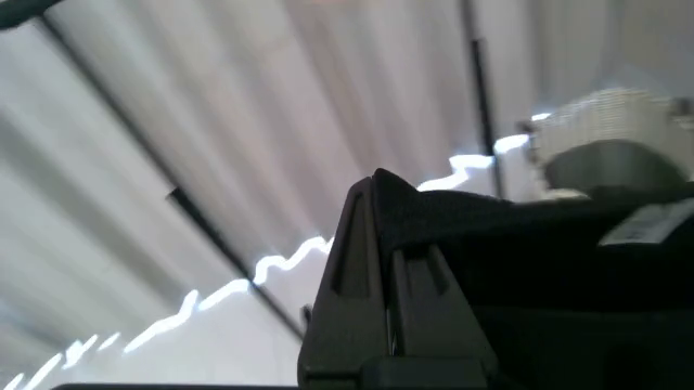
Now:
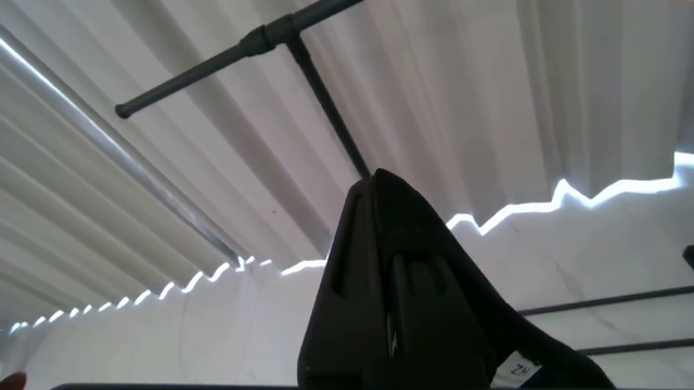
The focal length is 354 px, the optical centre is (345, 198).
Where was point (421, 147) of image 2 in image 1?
[254, 175]
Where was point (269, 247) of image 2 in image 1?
[108, 318]
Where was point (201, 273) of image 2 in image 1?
[11, 382]
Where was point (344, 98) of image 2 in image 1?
[166, 131]
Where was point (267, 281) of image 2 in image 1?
[108, 361]
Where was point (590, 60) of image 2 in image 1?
[371, 84]
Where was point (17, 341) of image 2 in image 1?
out of view
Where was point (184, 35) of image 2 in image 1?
out of view
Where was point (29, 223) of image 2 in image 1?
out of view
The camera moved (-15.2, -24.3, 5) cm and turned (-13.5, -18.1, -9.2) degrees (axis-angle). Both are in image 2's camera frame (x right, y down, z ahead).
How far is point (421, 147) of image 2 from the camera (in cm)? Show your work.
Match in image 1: (254, 175)
Lens distortion: small
Corrected for the turn = (254, 175) rotated by (13.5, 18.1, 9.2) degrees = (378, 84)
Parallax in y = 84 - 147 = -63 px
Pixels from centre = 84 - 198 = -114 px
Depth = (focal length * move down - pixels from centre * move ahead) / parallax = (354 * (-24.3) - (-114) * 5) / (-63) = (-8602.2 - (-570)) / (-63) = -8032.2 / (-63) = 127.5 cm
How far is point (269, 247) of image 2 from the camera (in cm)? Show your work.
Match in image 1: (108, 318)
Lens distortion: small
Corrected for the turn = (108, 318) rotated by (13.5, 18.1, 9.2) degrees = (244, 196)
Parallax in y = 196 - 247 = -51 px
Pixels from centre = 196 - 198 = -2 px
Depth = (focal length * move down - pixels from centre * move ahead) / parallax = (354 * (-24.3) - (-2) * 5) / (-51) = (-8602.2 - (-10)) / (-51) = -8592.2 / (-51) = 168.5 cm
